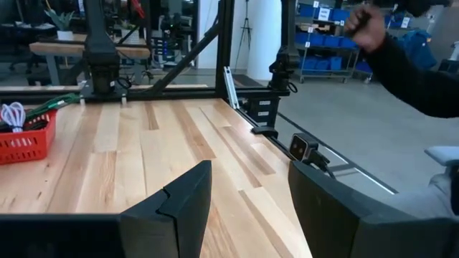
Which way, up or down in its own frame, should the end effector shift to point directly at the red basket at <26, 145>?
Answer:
down
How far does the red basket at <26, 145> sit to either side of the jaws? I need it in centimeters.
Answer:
33.9 cm left
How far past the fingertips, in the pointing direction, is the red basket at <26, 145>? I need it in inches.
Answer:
around 9.4 in
